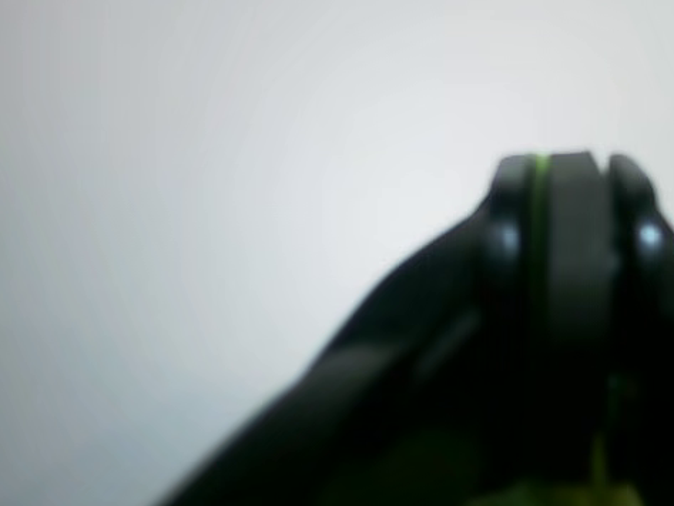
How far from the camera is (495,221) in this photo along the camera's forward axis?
0.100m

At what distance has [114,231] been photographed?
20.0 centimetres

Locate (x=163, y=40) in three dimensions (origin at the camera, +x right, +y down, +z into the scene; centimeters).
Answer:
(-4.3, -5.5, 22.1)

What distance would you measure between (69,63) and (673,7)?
0.548 feet

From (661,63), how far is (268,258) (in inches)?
4.85

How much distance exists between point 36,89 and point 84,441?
0.295ft

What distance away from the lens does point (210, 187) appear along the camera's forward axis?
0.667 ft

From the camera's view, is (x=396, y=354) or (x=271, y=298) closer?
(x=396, y=354)

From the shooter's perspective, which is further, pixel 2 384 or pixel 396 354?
pixel 2 384

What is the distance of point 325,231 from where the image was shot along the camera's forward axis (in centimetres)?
19.6

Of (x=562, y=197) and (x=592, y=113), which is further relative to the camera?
(x=592, y=113)

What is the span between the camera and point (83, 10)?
0.743 ft

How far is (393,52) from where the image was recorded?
0.712 ft

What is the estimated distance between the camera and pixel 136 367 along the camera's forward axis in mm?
186

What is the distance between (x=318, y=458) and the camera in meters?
0.068

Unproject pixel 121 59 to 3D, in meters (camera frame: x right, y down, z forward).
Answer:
(-0.052, -0.050, 0.220)

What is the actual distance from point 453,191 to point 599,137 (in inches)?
1.74

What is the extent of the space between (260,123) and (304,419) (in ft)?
0.474

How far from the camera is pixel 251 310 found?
0.189m

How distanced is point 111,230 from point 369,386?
135mm

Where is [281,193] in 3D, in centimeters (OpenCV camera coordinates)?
(-1.2, -1.5, 20.1)
